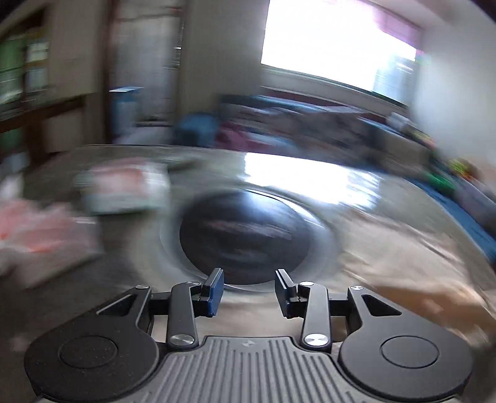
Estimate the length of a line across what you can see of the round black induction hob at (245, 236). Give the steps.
True size ≈ 20.2 cm
Edge pixels: (180, 240), (311, 233)
Apparent size = √((311 − 180)² + (240 − 233)²) = 131 px
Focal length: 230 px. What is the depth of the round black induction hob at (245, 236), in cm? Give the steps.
Depth = focal length × true size / apparent size = 230 × 20.2 / 131 = 35.5 cm
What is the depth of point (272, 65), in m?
2.277
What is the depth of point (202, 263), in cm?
28.5
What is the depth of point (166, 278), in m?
0.255
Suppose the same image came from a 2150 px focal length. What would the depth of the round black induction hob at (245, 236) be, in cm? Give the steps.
Depth = focal length × true size / apparent size = 2150 × 20.2 / 131 = 331.5 cm
